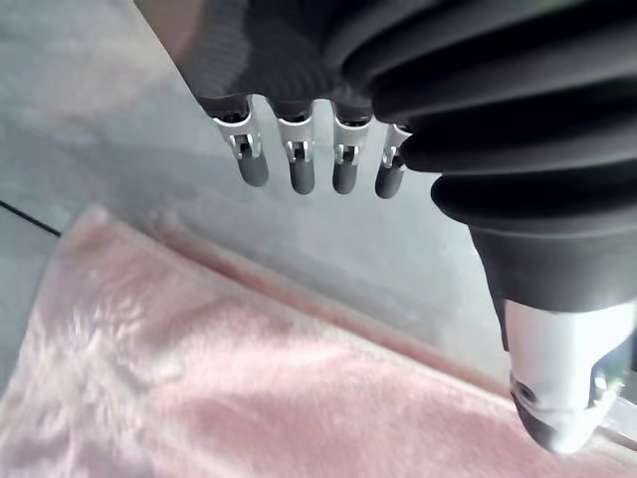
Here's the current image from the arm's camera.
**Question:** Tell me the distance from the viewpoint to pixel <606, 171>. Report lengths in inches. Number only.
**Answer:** 1.8

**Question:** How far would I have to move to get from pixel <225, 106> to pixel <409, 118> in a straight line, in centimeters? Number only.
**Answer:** 6.2

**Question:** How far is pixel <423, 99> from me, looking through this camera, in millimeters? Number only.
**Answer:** 54

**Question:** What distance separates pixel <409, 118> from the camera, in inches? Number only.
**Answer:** 2.4

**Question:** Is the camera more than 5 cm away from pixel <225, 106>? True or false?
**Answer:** true

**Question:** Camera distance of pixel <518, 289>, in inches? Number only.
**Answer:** 2.6

